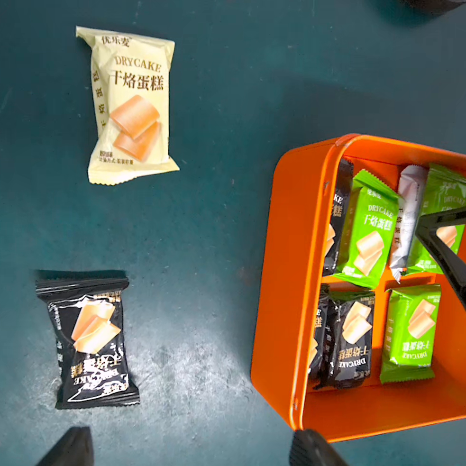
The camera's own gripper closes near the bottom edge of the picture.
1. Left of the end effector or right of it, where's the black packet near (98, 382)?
left
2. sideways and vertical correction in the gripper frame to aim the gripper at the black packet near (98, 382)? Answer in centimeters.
left: 5.9 cm; down: 6.0 cm
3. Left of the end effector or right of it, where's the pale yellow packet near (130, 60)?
left
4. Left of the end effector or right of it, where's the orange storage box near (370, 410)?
right
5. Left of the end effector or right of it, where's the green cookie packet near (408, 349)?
right
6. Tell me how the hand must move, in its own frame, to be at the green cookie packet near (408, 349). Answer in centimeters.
right: 18.5 cm; down: 9.4 cm; forward: 15.4 cm
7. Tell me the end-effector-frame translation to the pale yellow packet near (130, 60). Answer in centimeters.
left: 3.4 cm; up: 10.5 cm; forward: 13.8 cm
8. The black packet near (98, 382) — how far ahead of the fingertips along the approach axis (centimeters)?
8.5 cm
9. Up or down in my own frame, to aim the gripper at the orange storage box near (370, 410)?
down
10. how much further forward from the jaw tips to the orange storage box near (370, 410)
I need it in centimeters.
11.1 cm
